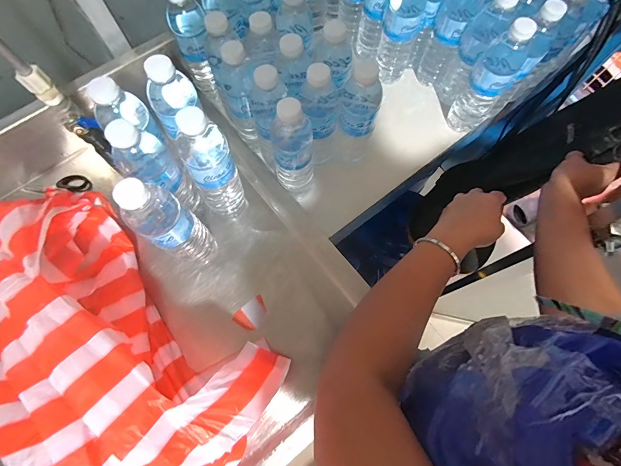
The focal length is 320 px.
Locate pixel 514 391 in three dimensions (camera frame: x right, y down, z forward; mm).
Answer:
(124, 96, 197)

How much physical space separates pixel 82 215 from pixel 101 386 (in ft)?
0.841

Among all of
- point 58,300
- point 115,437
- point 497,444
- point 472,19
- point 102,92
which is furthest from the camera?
point 472,19

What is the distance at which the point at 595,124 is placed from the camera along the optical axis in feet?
1.891

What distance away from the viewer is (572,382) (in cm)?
18.2

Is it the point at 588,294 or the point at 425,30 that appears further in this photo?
the point at 425,30

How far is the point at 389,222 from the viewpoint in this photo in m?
1.018

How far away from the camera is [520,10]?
20.60 inches

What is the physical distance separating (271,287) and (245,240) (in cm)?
8.9

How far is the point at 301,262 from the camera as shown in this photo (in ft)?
1.664

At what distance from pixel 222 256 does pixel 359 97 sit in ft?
1.030

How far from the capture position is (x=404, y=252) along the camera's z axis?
103.5 cm

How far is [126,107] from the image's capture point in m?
0.520

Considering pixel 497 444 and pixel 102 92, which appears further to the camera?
pixel 102 92

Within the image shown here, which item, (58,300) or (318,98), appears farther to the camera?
(318,98)

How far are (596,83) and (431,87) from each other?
1.725 m

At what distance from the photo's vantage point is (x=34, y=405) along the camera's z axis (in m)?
0.314

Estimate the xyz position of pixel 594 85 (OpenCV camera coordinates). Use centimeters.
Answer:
(151.3, -78.3, 172.4)

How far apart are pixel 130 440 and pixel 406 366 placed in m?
0.272

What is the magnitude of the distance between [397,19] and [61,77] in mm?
571

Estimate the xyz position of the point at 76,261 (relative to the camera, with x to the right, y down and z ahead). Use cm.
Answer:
(-32.9, 4.1, 45.6)

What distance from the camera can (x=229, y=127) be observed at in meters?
0.583

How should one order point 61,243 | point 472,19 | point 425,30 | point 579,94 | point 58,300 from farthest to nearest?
point 579,94, point 425,30, point 472,19, point 61,243, point 58,300
